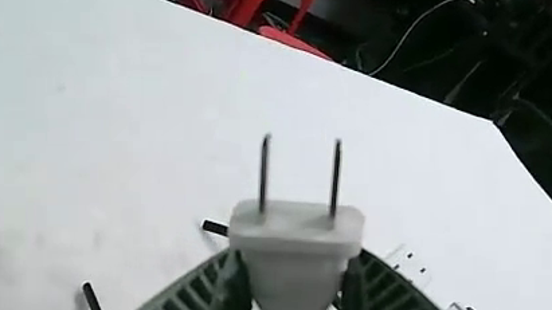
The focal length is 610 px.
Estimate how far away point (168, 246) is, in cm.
28.6
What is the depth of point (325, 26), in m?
2.252
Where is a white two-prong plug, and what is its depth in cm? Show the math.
Location: (297, 247)
Endpoints: (229, 231), (341, 279)
Span in pixels = sqrt((341 - 229)^2 + (279 - 231)^2) = 122 px
Actual span: about 2.3 cm
Depth = focal length * actual span / span in pixels = 610 * 2.3 / 122 = 11.5 cm
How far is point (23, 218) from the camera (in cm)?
25.2
